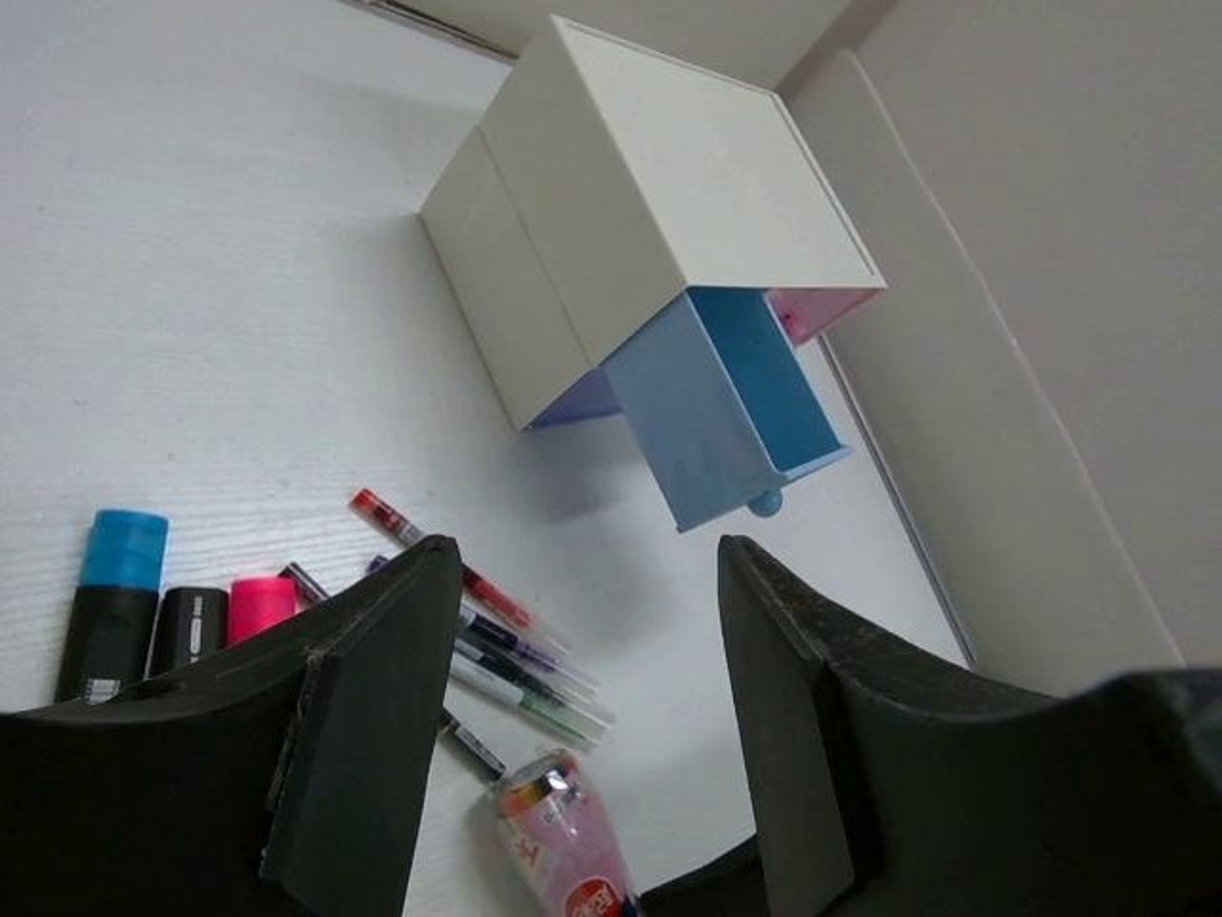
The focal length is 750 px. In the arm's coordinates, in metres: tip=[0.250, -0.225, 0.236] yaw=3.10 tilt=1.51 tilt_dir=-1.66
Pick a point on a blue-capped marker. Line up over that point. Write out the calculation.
Blue-capped marker: pixel (111, 619)
Where the gripper would land: (265, 768)
Gap right in the picture ~ -0.071 m
Gap up in the picture ~ 0.040 m
Picture right, in the arm's axes = (cos(yaw), sin(yaw)) = (cos(3.10), sin(3.10)) = (-0.999, 0.042)
Picture up, in the arm's axes = (-sin(yaw), cos(yaw)) = (-0.042, -0.999)
Move = gap right * picture right + gap up * picture up = -0.071 * (-0.999, 0.042) + 0.040 * (-0.042, -0.999) = (0.069, -0.043) m
New position = tip + move = (0.250, -0.225) + (0.069, -0.043) = (0.319, -0.268) m
Distance to move = sqrt(0.069**2 + (-0.043)**2) = 0.081 m
Lined up to begin with (within 0.02 m)? 0.081 >= 0.02, so no
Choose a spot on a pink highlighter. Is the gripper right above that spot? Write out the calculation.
Pink highlighter: pixel (260, 602)
Where the gripper would land: (265, 768)
Gap right in the picture ~ -0.022 m
Gap up in the picture ~ 0.061 m
Picture right, in the arm's axes = (cos(yaw), sin(yaw)) = (cos(3.10), sin(3.10)) = (-0.999, 0.042)
Picture up, in the arm's axes = (-sin(yaw), cos(yaw)) = (-0.042, -0.999)
Move = gap right * picture right + gap up * picture up = -0.022 * (-0.999, 0.042) + 0.061 * (-0.042, -0.999) = (0.019, -0.062) m
New position = tip + move = (0.250, -0.225) + (0.019, -0.062) = (0.269, -0.287) m
Distance to move = sqrt(0.019**2 + (-0.062)**2) = 0.065 m
Lined up (within 0.02 m)? 0.065 >= 0.02, so no
